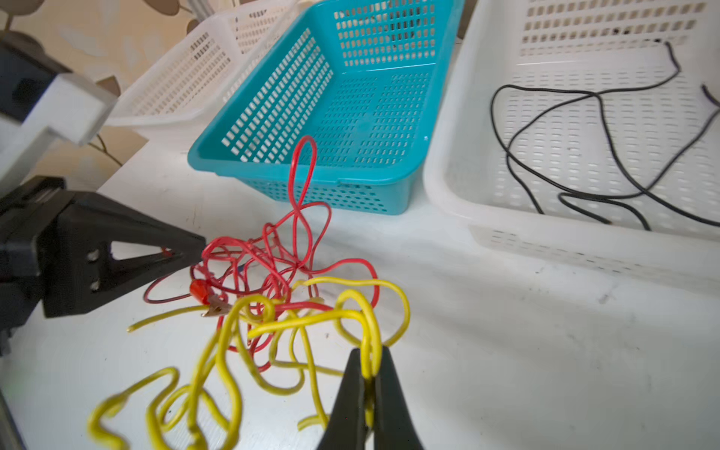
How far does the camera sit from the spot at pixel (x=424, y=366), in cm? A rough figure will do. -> Looks like 21 centimeters.
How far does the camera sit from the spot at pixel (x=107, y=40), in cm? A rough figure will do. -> Looks like 53 centimeters.
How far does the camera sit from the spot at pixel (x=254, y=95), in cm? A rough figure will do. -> Looks like 33 centimeters.
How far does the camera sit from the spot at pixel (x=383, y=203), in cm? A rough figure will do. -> Looks like 25 centimeters.
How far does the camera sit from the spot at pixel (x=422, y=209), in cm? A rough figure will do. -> Looks like 28 centimeters.
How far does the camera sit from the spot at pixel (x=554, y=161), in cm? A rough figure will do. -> Looks like 26 centimeters.
